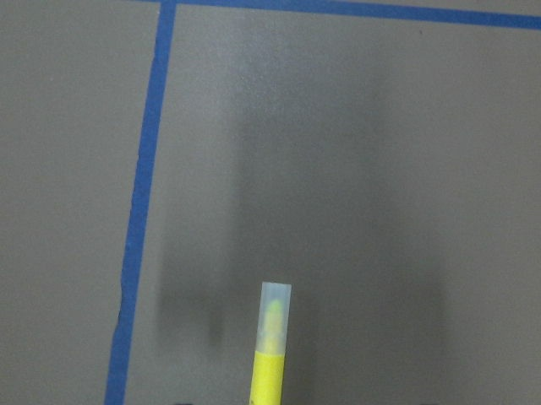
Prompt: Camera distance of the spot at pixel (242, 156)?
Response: 22.9 centimetres.

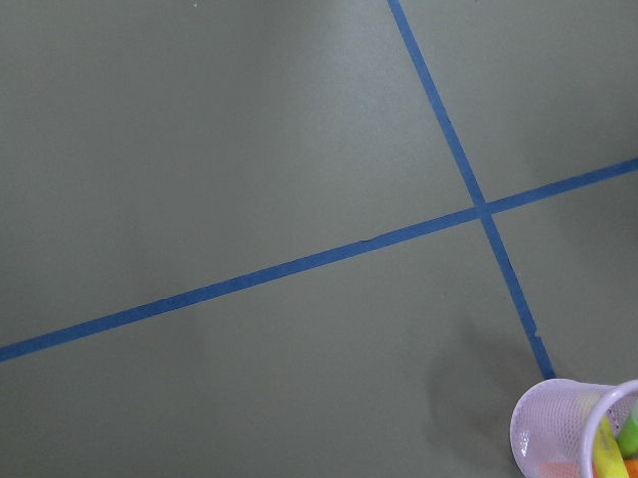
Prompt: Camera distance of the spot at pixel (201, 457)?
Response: 33.0 centimetres.

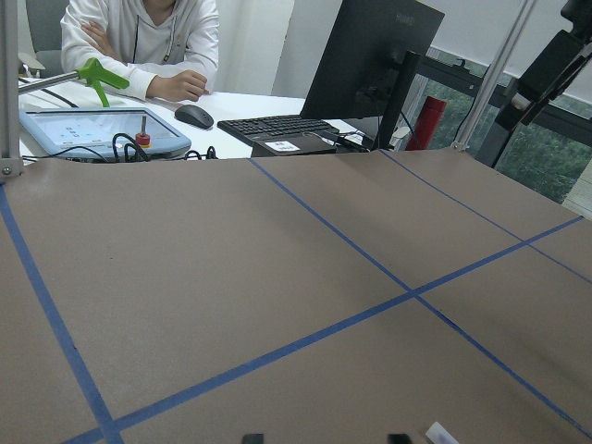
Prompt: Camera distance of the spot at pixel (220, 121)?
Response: 118.3 centimetres.

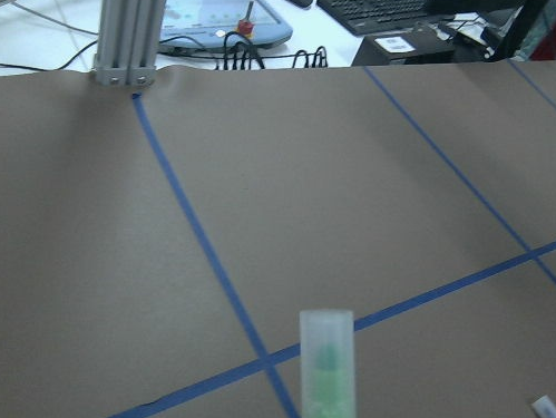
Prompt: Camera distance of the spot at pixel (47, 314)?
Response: 40.4 centimetres.

